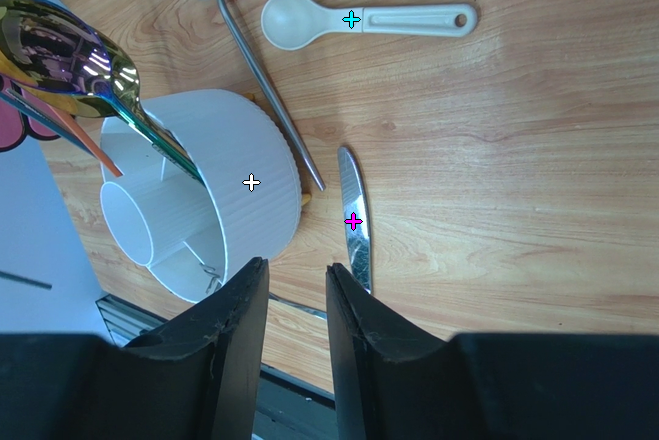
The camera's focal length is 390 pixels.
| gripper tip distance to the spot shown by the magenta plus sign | 145 millimetres |
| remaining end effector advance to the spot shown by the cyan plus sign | 145 millimetres |
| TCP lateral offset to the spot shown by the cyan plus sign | 31 millimetres right |
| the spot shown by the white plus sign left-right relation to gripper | left |
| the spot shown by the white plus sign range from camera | 242 millimetres |
